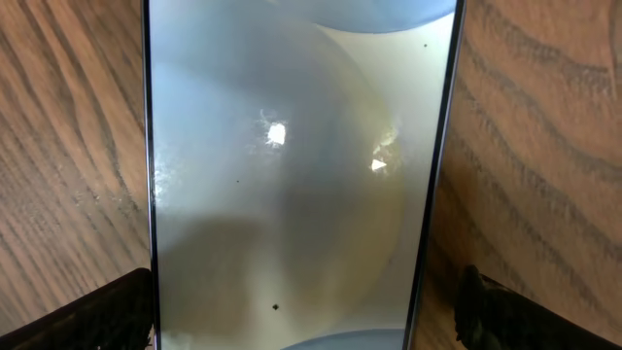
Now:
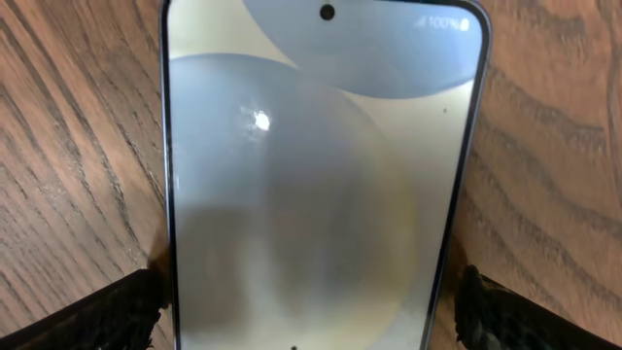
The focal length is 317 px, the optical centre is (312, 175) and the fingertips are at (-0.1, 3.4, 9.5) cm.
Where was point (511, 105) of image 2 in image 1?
[508, 45]
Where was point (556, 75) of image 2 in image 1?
[554, 12]
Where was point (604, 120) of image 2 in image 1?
[607, 59]
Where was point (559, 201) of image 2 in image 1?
[563, 149]
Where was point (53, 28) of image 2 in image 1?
out of view
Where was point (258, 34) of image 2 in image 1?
out of view
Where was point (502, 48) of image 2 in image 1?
out of view
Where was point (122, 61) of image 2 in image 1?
[115, 5]
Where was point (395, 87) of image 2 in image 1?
[373, 21]
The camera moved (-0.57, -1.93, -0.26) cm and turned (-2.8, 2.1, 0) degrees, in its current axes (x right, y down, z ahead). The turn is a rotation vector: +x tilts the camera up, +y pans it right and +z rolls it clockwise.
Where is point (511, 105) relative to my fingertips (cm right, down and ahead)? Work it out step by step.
In image 1: (508, 45)
Lens distortion: small
Without the rotation = (508, 45) rotated by (2.8, -2.1, 0) degrees = (496, 30)
Shift in y = 30 - 105 = -75 px
Pixels from centre = 30 - 175 = -145 px
Depth = (focal length * move down - pixels from centre * move ahead) / shift = (317 * (-1.93) - (-145) * (-0.26)) / (-75) = (-611.81 - 37.7) / (-75) = -649.51 / (-75) = 8.7 cm
Right of the camera = (x - centre x) * depth / focal length = (511 - 312) * 8.7 / 317 = 5.5 cm
Down from the camera = (y - centre y) * depth / focal length = (105 - 175) * 8.7 / 317 = -1.9 cm
Offset = (right, down, depth) - fingertips = (5.5, -1.9, 8.7) - (-0.1, 3.4, 9.5) = (5.6, -5.3, -0.8) cm
If I closed now, would that point be between the fingertips? no
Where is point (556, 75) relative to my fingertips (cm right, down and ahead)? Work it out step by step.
In image 1: (554, 12)
Lens distortion: small
Without the rotation = (554, 12) rotated by (2.8, -2.1, 0) degrees = (542, -3)
Shift in y = -3 - 75 = -78 px
Pixels from centre = -3 - 175 = -178 px
Depth = (focal length * move down - pixels from centre * move ahead) / shift = (317 * (-1.93) - (-178) * (-0.26)) / (-78) = (-611.81 - 46.28) / (-78) = -658.09 / (-78) = 8.4 cm
Right of the camera = (x - centre x) * depth / focal length = (556 - 312) * 8.4 / 317 = 6.5 cm
Down from the camera = (y - centre y) * depth / focal length = (75 - 175) * 8.4 / 317 = -2.6 cm
Offset = (right, down, depth) - fingertips = (6.5, -2.6, 8.4) - (-0.1, 3.4, 9.5) = (6.6, -6.0, -1.1) cm
If I closed now, would that point be between the fingertips? no
